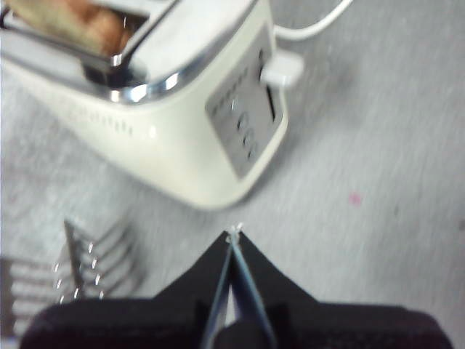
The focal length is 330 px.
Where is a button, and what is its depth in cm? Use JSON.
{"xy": [243, 121], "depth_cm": 26.3}
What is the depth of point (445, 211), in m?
0.296
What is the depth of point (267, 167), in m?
0.362
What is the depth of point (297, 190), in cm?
34.0
